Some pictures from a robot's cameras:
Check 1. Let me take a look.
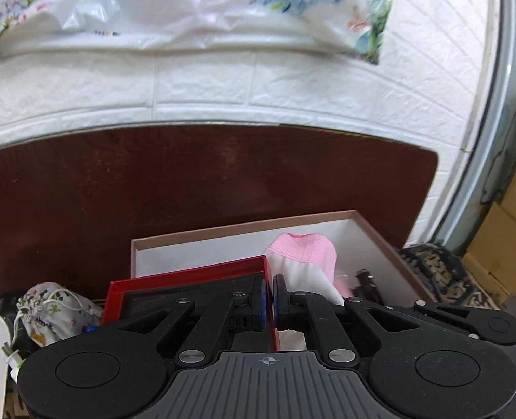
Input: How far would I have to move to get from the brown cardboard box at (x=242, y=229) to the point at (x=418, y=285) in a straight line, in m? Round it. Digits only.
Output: 0.22
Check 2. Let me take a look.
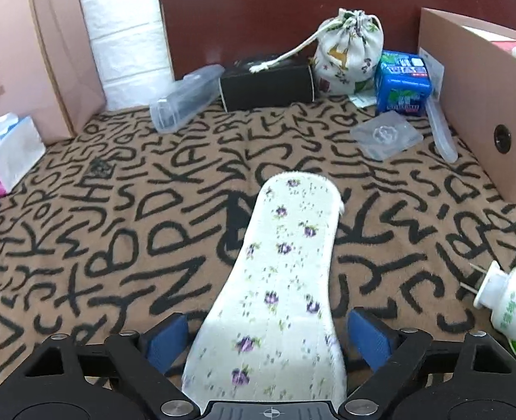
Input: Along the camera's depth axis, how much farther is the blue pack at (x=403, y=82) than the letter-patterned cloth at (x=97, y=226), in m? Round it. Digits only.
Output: 0.05
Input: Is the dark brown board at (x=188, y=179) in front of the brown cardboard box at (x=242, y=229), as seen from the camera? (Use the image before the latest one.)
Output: Yes.
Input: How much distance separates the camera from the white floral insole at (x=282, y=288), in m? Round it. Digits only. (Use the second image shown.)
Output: 0.17
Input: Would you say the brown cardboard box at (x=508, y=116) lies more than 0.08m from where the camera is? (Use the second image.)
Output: Yes.
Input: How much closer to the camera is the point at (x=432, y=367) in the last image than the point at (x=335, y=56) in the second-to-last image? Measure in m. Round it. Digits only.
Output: 0.19
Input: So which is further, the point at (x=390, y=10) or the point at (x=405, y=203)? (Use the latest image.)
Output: point at (x=390, y=10)
